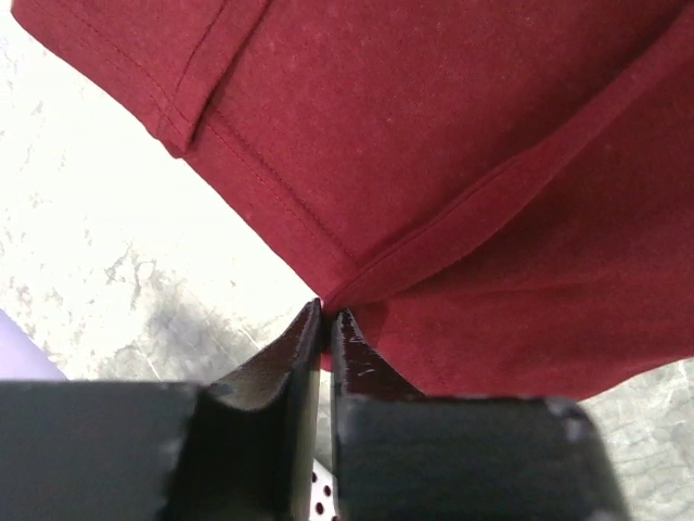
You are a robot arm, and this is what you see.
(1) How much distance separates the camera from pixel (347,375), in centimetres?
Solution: It's 8.5 cm away.
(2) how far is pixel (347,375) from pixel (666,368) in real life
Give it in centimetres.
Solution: Roughly 13.4 cm.
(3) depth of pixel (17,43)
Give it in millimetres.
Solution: Pixel (17,43) sits about 194 mm away.
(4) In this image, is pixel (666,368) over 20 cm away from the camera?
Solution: no
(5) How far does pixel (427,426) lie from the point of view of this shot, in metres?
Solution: About 0.032 m from the camera.
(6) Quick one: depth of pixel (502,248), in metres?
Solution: Depth: 0.149 m.
